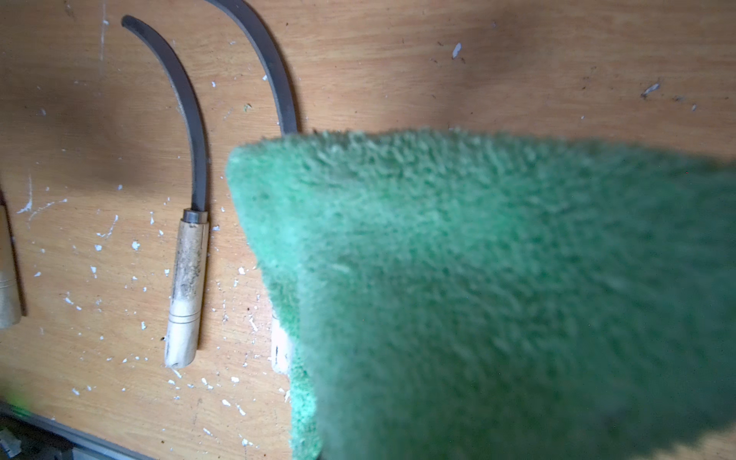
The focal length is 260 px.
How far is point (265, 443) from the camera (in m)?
0.25
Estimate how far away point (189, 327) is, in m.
0.23
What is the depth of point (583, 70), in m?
0.15
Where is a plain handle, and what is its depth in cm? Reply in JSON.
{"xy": [187, 289], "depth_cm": 22.1}
